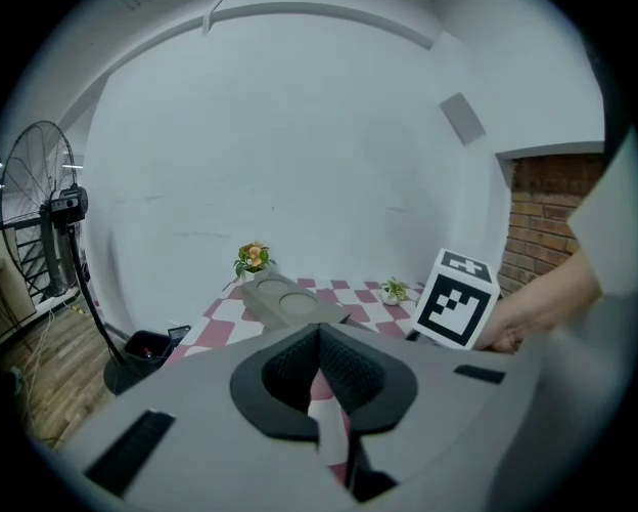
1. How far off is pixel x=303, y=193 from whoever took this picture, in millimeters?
The depth is 501 mm.
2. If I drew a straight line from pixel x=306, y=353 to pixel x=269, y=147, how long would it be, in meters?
Just about 0.581 m.
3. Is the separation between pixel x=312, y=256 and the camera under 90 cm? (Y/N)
Y
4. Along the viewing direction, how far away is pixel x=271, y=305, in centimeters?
About 28.6 cm.
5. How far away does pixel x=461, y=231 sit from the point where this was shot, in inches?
The camera is 22.2 in from pixel x=461, y=231.
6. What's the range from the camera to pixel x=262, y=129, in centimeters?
It's 42.5 cm away.
